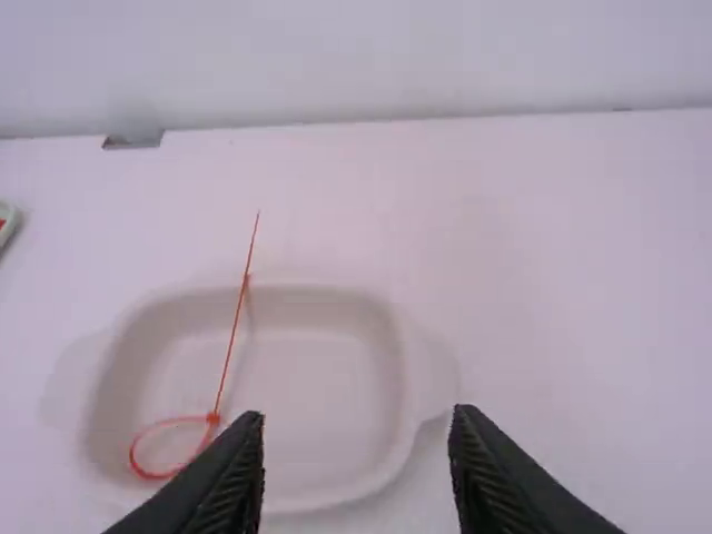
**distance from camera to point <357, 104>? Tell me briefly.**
Roughly 505 millimetres.

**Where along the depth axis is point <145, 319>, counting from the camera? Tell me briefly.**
It's about 291 millimetres away.

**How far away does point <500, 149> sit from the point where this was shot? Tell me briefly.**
462 millimetres from the camera.

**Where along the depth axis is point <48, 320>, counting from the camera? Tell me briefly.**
Estimated at 334 millimetres.

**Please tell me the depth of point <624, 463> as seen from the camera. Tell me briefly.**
The depth is 256 millimetres.

